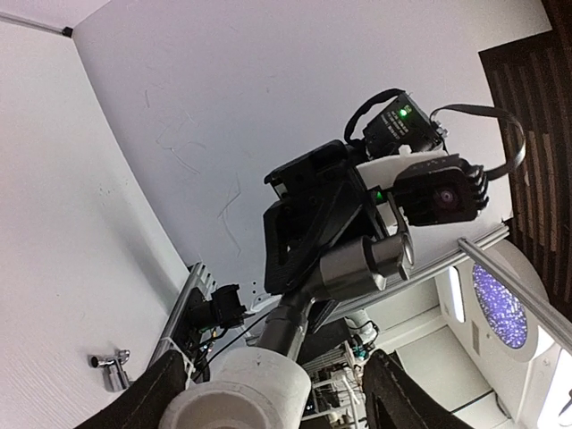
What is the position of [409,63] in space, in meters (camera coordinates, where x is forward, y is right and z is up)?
(0.640, 0.322, 0.358)

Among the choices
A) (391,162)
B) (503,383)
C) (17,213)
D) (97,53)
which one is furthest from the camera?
(503,383)

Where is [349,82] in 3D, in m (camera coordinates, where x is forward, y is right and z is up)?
(0.661, 0.166, 0.297)

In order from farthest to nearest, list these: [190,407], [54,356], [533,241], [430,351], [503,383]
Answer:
[430,351] → [503,383] → [533,241] → [54,356] → [190,407]

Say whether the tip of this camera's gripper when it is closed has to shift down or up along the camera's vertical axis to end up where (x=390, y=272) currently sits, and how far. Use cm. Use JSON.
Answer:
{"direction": "up", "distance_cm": 2.2}

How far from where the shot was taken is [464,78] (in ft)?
2.126

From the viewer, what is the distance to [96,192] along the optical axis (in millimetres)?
526

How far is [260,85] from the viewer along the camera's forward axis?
66.8cm

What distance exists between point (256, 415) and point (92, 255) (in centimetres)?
47.9

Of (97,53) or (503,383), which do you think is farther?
(503,383)

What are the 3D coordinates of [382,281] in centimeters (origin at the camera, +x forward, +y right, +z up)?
(14.0, 5.1, -3.6)

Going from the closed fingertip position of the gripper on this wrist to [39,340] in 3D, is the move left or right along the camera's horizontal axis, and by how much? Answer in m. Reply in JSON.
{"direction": "left", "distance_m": 0.300}

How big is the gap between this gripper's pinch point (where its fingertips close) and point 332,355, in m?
3.117

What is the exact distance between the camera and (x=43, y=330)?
0.289 meters

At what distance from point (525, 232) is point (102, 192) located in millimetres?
3095

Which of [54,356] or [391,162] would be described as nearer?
[391,162]

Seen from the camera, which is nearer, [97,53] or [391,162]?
[391,162]

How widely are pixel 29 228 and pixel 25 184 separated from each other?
7.1cm

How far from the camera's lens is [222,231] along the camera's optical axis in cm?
77.5

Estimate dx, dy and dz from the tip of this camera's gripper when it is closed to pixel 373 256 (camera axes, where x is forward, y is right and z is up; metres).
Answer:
(0.045, 0.045, 0.030)

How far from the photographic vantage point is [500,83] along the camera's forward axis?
67.90 inches

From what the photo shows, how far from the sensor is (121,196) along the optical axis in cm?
60.4

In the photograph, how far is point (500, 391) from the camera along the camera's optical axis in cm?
315.3

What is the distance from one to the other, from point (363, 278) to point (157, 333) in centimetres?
51.7

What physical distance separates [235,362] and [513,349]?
379.0 centimetres

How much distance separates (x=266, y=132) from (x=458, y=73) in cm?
53.0

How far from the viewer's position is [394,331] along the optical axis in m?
5.284
